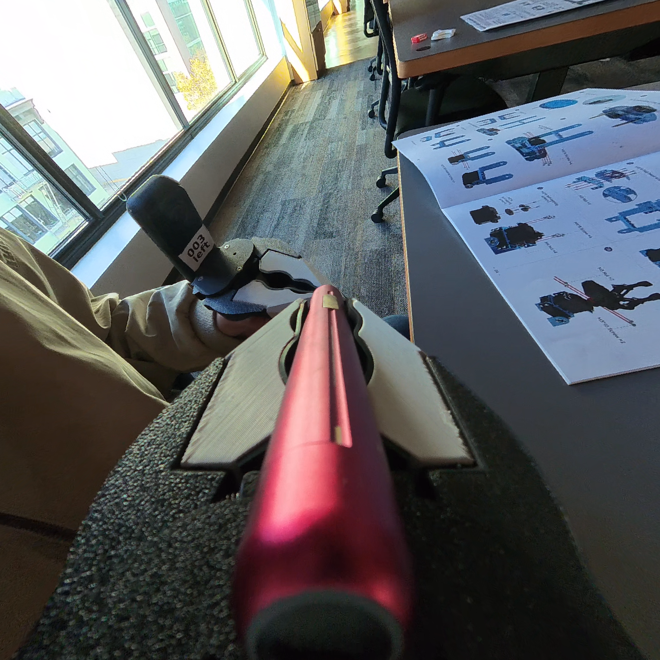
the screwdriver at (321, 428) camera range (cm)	5.1
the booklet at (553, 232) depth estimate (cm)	24.6
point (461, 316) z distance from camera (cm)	22.0
